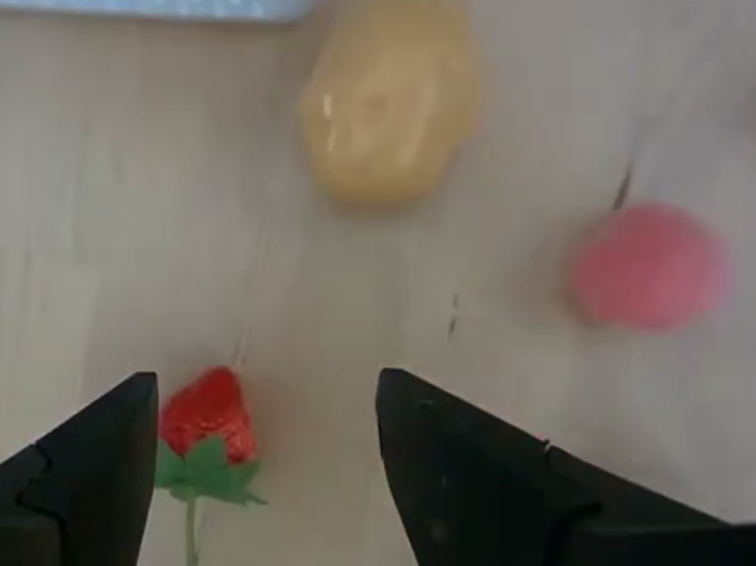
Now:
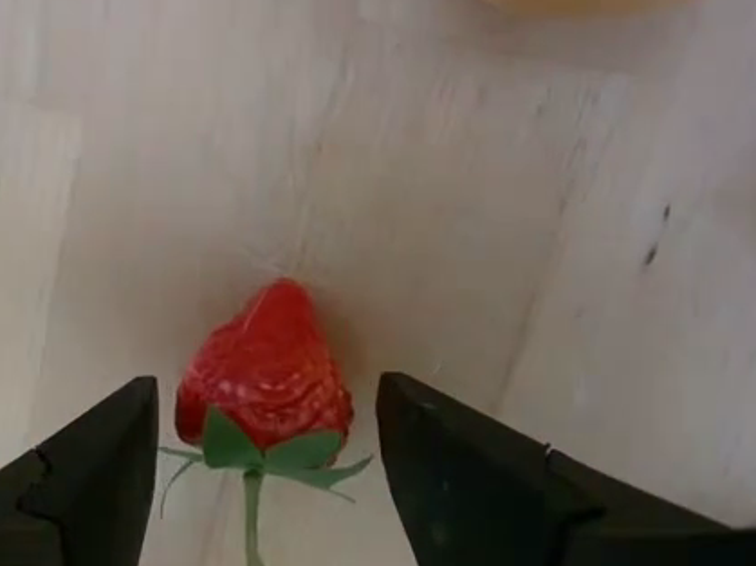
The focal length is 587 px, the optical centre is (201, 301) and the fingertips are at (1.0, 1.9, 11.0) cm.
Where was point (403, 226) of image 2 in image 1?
[302, 325]
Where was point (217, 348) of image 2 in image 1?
[174, 404]
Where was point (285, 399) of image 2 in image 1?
[218, 432]
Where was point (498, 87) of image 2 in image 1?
[348, 242]
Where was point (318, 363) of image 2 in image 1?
[237, 416]
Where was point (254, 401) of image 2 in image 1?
[197, 433]
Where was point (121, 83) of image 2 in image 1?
[126, 246]
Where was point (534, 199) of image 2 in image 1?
[379, 301]
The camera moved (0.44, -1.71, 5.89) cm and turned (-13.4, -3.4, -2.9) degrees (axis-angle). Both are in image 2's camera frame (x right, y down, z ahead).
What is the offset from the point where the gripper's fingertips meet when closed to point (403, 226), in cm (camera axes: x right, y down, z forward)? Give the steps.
In image 1: (302, 325)
Lens distortion: small
Corrected for the turn = (302, 325) rotated by (13.4, 3.4, 2.9) degrees = (343, 192)
Disparity in x = 343 − 403 = -60 px
Pixels from centre = 343 − 201 = 142 px
Depth = (focal length × move right − pixels from centre × move ahead) ÷ disparity = (587 × 0.44 − 142 × 5.89) ÷ (-60) = (258.28 − 836.38) ÷ (-60) = -578.1 ÷ (-60) = 9.6 cm
Right of the camera = (x − centre x) × depth ÷ focal length = (403 − 201) × 9.6 ÷ 587 = 3.3 cm
Down from the camera = (y − centre y) × depth ÷ focal length = (226 − 301) × 9.6 ÷ 587 = -1.2 cm
Offset = (right, down, depth) − fingertips = (3.3, -1.2, 9.6) − (1.0, 1.9, 11.0) = (2.3, -3.1, -1.4) cm
Between the fingers? no
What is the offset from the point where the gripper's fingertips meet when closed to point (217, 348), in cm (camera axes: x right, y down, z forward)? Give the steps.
In image 1: (174, 404)
Lens distortion: small
Corrected for the turn = (174, 404) rotated by (13.4, 3.4, 2.9) degrees = (207, 265)
Disparity in y = 265 − 348 = -83 px
Pixels from centre = 265 − 301 = -36 px
Depth = (focal length × move down − pixels from centre × move ahead) ÷ disparity = (587 × (-1.71) − (-36) × 5.89) ÷ (-83) = (-1003.77 − (-212.04)) ÷ (-83) = -791.73 ÷ (-83) = 9.5 cm
Right of the camera = (x − centre x) × depth ÷ focal length = (217 − 201) × 9.5 ÷ 587 = 0.3 cm
Down from the camera = (y − centre y) × depth ÷ focal length = (348 − 301) × 9.5 ÷ 587 = 0.8 cm
Offset = (right, down, depth) − fingertips = (0.3, 0.8, 9.5) − (1.0, 1.9, 11.0) = (-0.7, -1.1, -1.5) cm
Between the fingers? maybe
